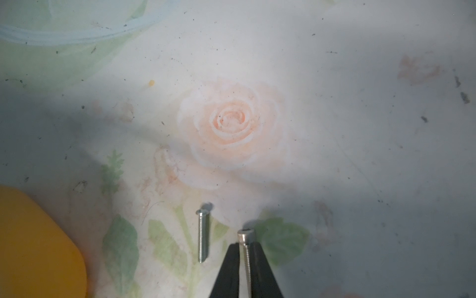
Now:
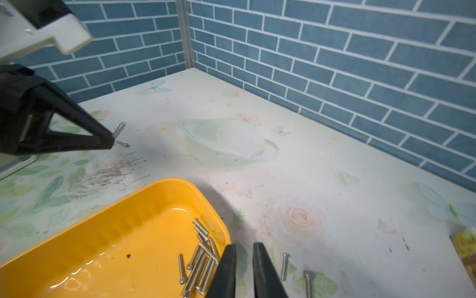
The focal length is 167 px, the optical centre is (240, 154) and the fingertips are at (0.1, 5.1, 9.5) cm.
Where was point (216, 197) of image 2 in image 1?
[69, 145]
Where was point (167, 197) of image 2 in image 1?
out of view
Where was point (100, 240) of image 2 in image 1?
out of view
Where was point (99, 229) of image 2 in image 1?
out of view
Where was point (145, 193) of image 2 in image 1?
out of view
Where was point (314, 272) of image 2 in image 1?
[262, 221]
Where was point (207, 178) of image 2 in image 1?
[45, 113]
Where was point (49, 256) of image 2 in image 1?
out of view
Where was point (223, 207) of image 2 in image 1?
[84, 160]
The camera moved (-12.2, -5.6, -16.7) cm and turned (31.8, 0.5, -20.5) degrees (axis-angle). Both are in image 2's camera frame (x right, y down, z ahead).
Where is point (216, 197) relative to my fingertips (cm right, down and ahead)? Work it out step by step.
Match in image 1: (69, 145)
Lens distortion: small
Without the rotation = (69, 145) rotated by (-31.8, -0.5, 20.5) degrees = (60, 176)
Shift in x = 60 - 216 = -156 px
Pixels from centre = 60 - 240 = -180 px
Depth = (focal length · move right - pixels from centre · move ahead) / shift = (167 · (-12.2) - (-180) · (-16.7)) / (-156) = (-2037.4 - 3006) / (-156) = -5043.4 / (-156) = 32.3 cm
Right of the camera ≈ -4.6 cm
Down from the camera ≈ 7.8 cm
From the fingertips = (right, down, depth) - fingertips = (-4.6, 7.8, 32.3) - (0.1, 5.1, 9.5) = (-4.7, 2.7, 22.8) cm
Between the fingers? no
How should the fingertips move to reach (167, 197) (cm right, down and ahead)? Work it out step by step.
Match in image 1: out of view, so can't triangulate
Estimated depth ≈ 28.5 cm
Right of the camera ≈ -12.4 cm
Down from the camera ≈ 6.9 cm
From the fingertips = (right, down, depth) - fingertips = (-12.4, 6.9, 28.5) - (0.1, 5.1, 9.5) = (-12.5, 1.8, 19.0) cm
Between the fingers? no
